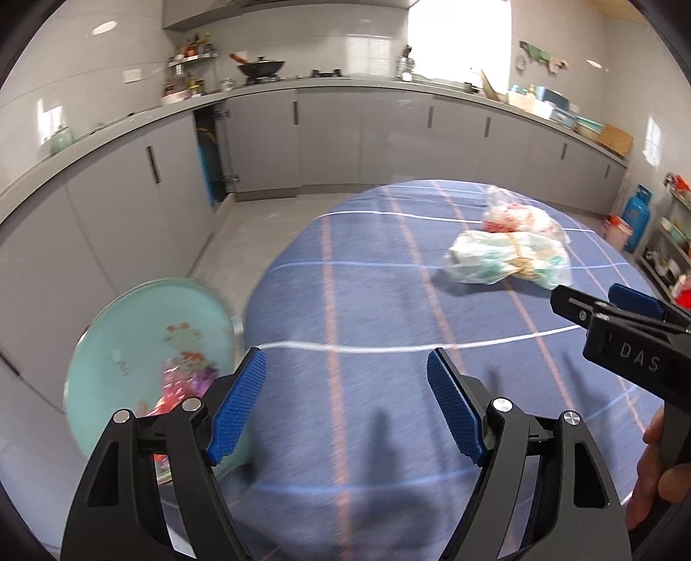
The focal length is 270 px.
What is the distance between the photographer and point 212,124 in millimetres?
1318

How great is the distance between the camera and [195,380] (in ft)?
1.072

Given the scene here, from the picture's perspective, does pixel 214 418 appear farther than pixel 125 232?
No

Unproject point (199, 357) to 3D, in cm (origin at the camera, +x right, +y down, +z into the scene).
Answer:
(-21.1, 10.6, 33.3)

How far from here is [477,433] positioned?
6.3 centimetres

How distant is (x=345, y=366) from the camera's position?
16.6 centimetres

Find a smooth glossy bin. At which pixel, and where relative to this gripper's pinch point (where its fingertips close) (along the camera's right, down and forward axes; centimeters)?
(130,337), offset (-27.3, 3.3, 12.0)

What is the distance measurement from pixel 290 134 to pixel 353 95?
0.452m

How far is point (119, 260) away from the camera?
1.915 feet

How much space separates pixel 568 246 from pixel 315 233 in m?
0.374

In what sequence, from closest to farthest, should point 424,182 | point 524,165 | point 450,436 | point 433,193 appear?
point 450,436
point 433,193
point 424,182
point 524,165

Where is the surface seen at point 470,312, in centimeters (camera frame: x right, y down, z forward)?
(10.9, 2.5, 21.5)

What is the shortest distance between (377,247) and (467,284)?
9.8 cm

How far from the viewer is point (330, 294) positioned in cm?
21.5

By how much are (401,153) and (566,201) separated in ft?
5.722

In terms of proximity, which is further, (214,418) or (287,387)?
(287,387)

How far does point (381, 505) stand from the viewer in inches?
3.93

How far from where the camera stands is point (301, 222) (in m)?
1.503
